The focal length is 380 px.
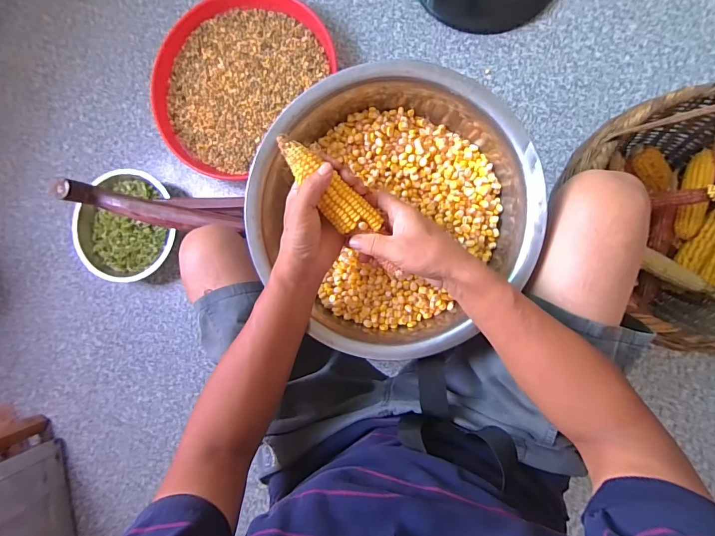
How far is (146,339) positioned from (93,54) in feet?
2.645

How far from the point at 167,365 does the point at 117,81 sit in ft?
2.549

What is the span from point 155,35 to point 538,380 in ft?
4.045

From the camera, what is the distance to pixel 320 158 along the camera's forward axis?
425mm

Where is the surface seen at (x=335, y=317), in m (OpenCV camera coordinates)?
(-0.029, 0.065, 0.502)

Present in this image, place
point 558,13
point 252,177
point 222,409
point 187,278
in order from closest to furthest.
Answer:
point 222,409
point 252,177
point 187,278
point 558,13

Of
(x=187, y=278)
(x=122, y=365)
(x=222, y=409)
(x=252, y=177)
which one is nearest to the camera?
(x=222, y=409)

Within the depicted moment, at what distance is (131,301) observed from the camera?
3.270 ft

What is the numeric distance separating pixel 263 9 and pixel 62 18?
0.611 metres

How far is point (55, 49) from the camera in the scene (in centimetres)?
107.1

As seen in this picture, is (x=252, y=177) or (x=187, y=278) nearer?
(x=252, y=177)

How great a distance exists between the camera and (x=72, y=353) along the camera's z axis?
98.3 cm

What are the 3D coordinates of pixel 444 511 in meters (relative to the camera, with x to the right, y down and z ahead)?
(0.072, 0.202, 0.317)

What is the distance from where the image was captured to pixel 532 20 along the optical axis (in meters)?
0.905

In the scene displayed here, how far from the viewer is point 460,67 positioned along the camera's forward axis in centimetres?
92.1

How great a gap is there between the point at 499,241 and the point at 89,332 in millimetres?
1017

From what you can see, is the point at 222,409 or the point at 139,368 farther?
the point at 139,368

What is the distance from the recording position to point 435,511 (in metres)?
0.316

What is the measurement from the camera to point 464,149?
19.30 inches

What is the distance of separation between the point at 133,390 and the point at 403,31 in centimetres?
113.0

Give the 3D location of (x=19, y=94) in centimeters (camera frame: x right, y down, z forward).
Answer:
(-95.9, -49.3, 108.4)

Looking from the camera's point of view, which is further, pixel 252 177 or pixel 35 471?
pixel 35 471

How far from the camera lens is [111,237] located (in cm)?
95.6
